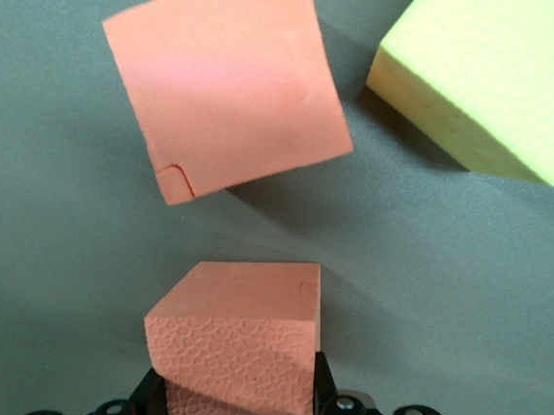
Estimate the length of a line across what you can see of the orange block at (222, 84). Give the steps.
Physical size ≈ 5.9 cm
Opposite edges: (134, 111), (324, 54)
Size in pixels = sqrt((324 - 134)^2 + (111 - 54)^2) = 198 px
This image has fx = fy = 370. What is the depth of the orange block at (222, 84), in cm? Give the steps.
Depth = focal length * physical size / size in pixels = 370 * 5.9 / 198 = 11.0 cm
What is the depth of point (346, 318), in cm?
17.6
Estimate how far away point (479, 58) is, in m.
0.093
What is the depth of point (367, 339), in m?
0.176
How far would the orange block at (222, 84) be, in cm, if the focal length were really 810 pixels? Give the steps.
Depth = focal length * physical size / size in pixels = 810 * 5.9 / 198 = 24.1 cm
